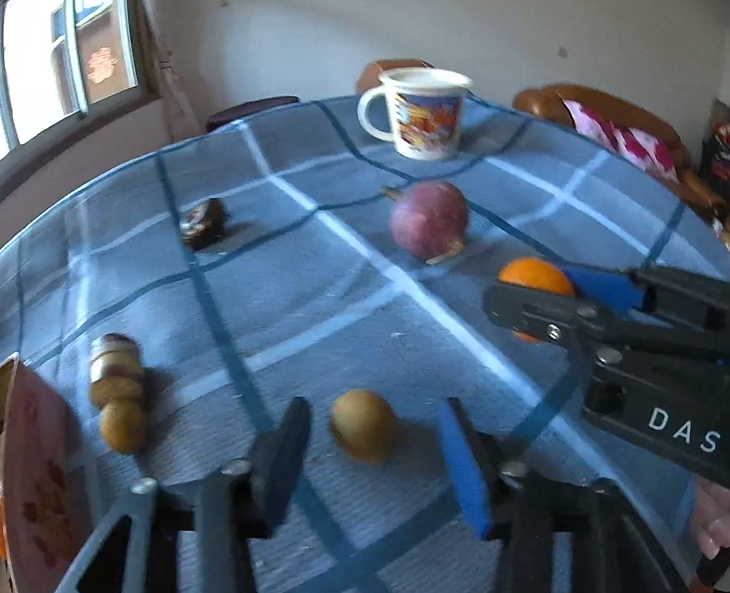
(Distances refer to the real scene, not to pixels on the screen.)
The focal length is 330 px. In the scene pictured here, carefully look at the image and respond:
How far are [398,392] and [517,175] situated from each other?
26.9cm

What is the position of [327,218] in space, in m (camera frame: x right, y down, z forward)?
(-0.027, -0.058, 0.237)

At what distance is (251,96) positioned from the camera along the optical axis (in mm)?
1999

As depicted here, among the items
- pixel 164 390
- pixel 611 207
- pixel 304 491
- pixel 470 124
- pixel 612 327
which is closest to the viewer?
pixel 612 327

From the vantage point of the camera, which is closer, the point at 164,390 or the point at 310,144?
the point at 164,390

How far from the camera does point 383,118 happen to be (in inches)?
14.08

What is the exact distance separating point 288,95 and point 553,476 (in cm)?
257.1

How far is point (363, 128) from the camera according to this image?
0.350 m

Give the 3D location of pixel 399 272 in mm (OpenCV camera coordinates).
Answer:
(21, -14, 193)

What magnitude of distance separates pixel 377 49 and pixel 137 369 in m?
2.485

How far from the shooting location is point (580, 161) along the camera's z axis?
264 millimetres

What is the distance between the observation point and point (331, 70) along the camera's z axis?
1927 millimetres

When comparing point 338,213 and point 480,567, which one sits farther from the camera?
point 338,213

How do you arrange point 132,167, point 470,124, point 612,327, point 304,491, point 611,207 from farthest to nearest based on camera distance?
point 470,124
point 132,167
point 611,207
point 304,491
point 612,327

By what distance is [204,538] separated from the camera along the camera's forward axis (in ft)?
0.150

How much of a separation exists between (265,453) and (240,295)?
0.426ft

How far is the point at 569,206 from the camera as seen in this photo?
0.823 ft

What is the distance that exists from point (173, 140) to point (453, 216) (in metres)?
2.445

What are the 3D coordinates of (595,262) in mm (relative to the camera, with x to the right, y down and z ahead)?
(175, -29, 201)

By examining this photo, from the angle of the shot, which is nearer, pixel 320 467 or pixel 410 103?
pixel 320 467

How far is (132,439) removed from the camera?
0.109 metres

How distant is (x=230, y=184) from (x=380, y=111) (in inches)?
7.75

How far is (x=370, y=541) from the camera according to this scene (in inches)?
3.65
